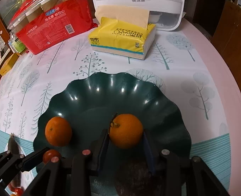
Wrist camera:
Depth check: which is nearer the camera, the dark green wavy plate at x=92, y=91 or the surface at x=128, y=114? the surface at x=128, y=114
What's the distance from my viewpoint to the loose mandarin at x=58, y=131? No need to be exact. 124 millimetres
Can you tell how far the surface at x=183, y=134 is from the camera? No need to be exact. 113 millimetres
